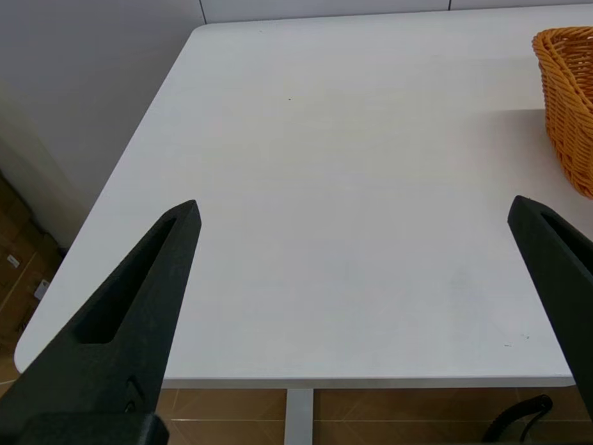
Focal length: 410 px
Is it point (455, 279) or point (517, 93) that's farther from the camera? Point (517, 93).
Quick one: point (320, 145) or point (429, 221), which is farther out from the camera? Point (320, 145).
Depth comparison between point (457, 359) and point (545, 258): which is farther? Point (457, 359).
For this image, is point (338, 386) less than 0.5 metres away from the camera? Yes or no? Yes.
